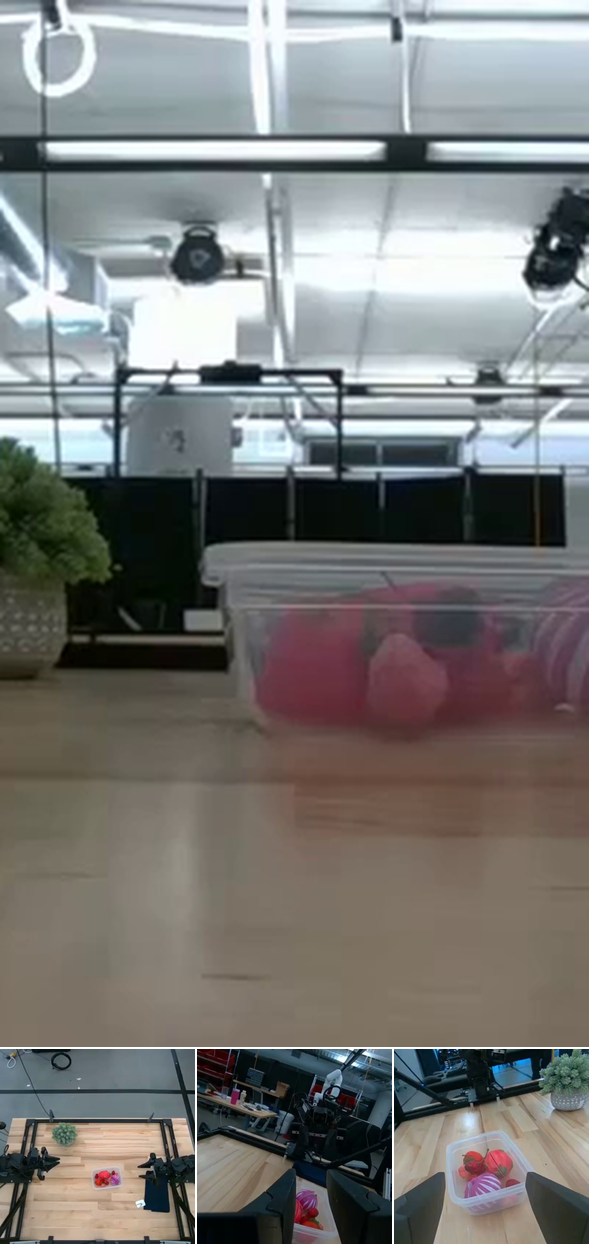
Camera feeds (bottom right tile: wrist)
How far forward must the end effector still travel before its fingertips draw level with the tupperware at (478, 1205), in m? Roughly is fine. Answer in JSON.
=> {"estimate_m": 0.10}
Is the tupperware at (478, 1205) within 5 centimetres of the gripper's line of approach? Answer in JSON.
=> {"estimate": false}
